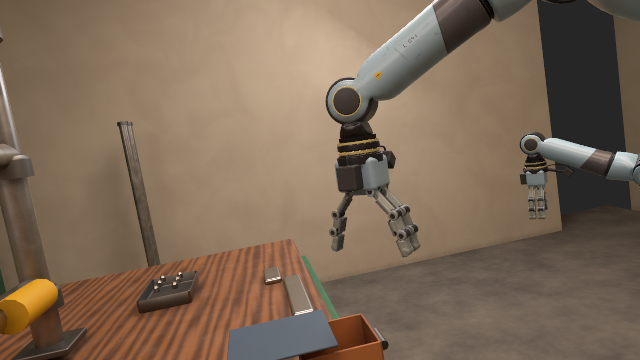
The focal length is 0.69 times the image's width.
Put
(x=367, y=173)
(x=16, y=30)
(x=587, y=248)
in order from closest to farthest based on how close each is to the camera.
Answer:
(x=367, y=173), (x=16, y=30), (x=587, y=248)

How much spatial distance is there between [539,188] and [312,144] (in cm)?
228.6

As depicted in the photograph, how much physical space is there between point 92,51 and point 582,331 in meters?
3.531

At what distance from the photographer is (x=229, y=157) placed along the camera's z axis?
3436 mm

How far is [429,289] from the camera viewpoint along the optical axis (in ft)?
10.215

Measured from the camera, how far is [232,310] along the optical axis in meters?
1.092

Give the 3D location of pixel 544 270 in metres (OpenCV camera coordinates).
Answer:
(1.557, 0.628, 3.112)

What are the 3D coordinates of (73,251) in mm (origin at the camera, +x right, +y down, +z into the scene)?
(-1814, 526, 3302)

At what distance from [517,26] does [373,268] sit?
234.4cm

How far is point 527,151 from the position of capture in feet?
4.572

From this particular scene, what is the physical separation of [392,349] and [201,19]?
2.619 m

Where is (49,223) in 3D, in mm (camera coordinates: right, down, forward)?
(-1966, 316, 3261)

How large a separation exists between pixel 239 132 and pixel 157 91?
66.3 cm

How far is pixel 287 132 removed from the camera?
3494mm

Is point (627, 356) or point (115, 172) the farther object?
point (115, 172)

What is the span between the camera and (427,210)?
3734 millimetres

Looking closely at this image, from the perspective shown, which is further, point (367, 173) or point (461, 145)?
point (461, 145)

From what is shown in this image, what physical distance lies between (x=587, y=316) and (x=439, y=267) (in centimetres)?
123.7

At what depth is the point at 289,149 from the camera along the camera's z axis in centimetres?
350.7

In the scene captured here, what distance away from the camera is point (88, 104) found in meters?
3.243

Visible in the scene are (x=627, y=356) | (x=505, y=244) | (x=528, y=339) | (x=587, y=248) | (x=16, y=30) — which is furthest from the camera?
(x=505, y=244)

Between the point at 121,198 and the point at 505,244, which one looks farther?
the point at 505,244

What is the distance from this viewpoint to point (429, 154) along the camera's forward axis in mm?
3700
